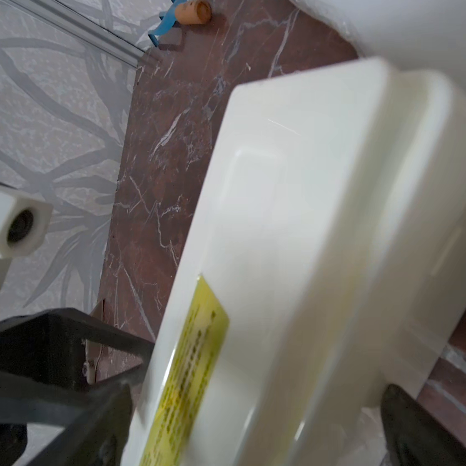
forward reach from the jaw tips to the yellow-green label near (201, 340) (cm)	1.1
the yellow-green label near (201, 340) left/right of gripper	left
